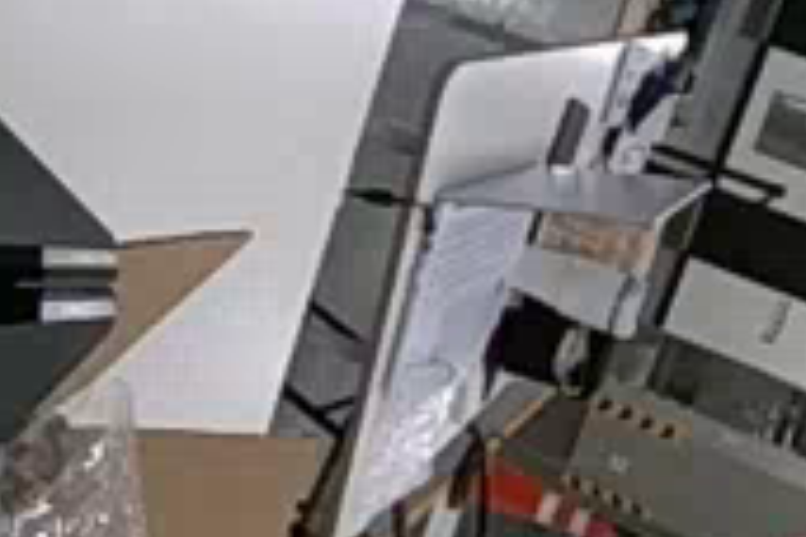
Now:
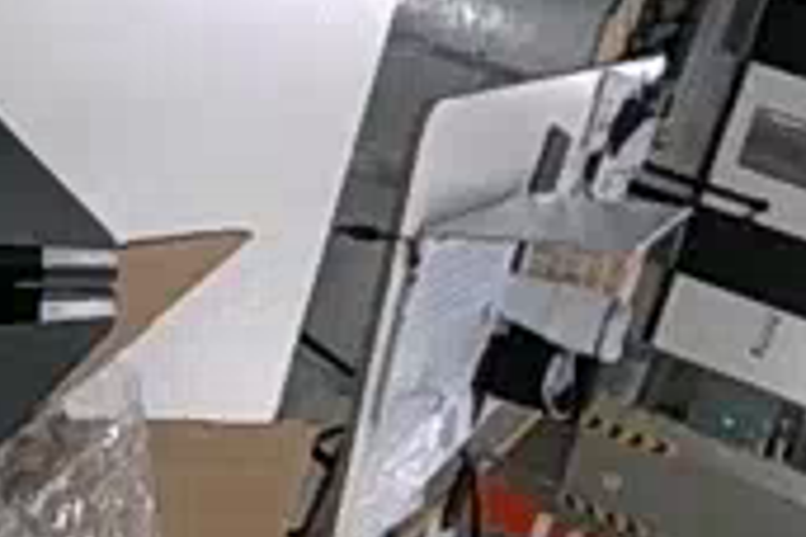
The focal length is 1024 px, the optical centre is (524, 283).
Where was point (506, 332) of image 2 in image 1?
[519, 305]
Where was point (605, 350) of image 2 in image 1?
[619, 327]
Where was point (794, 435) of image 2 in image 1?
[802, 423]
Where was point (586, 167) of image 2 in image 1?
[605, 141]
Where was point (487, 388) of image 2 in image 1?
[499, 362]
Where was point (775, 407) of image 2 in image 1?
[783, 394]
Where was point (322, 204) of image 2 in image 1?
[338, 159]
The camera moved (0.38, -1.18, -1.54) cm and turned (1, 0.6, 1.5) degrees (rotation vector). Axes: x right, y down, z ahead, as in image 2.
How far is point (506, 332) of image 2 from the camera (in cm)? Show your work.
Match in image 1: (519, 305)
Lens distortion: small
Without the rotation = (519, 305) rotated by (-1, -0.6, -1.5) degrees = (509, 323)
Shift in y = 323 - 332 = -9 px, too small to triangulate
Estimated depth ≈ 156.4 cm
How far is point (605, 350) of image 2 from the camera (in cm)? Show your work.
Match in image 1: (619, 327)
Lens distortion: small
Without the rotation = (619, 327) rotated by (-1, -0.6, -1.5) degrees = (610, 343)
Shift in y = 343 - 350 = -7 px, too small to triangulate
Estimated depth ≈ 149.1 cm
